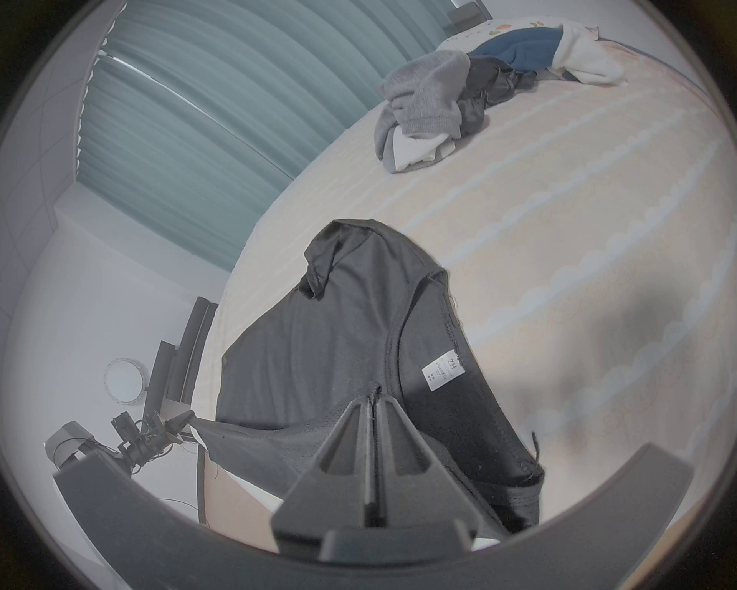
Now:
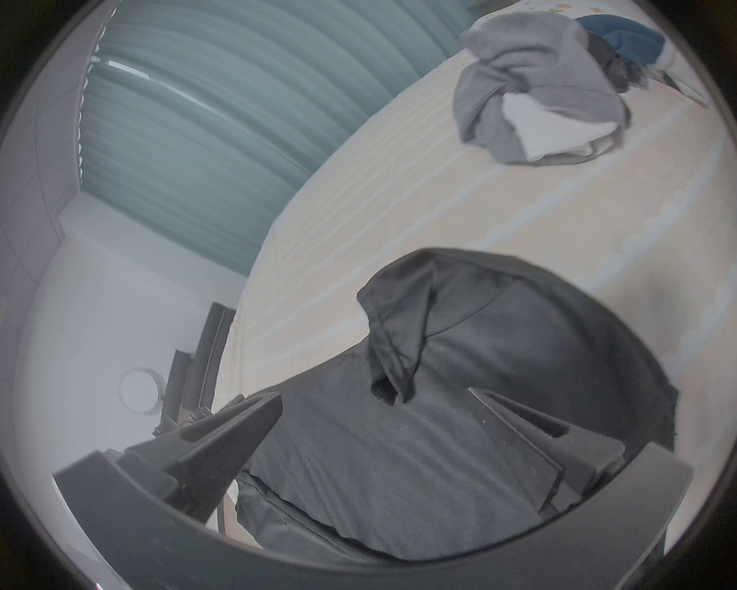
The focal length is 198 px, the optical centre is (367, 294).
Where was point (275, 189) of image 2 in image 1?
[261, 191]
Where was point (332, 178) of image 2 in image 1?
[306, 184]
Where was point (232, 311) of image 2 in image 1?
[215, 305]
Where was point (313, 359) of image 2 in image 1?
[278, 301]
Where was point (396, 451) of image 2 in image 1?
[311, 328]
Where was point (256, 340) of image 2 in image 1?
[241, 308]
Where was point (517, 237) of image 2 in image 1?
[381, 212]
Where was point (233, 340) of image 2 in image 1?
[220, 318]
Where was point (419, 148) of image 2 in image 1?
[359, 163]
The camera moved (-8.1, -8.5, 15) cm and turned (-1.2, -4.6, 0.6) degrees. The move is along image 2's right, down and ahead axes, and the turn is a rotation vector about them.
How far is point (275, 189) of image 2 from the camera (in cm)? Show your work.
In image 1: (261, 191)
Lens distortion: too large to triangulate
Estimated depth ≈ 141.3 cm
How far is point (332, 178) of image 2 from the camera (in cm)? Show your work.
In image 1: (306, 184)
Lens distortion: too large to triangulate
Estimated depth ≈ 62.3 cm
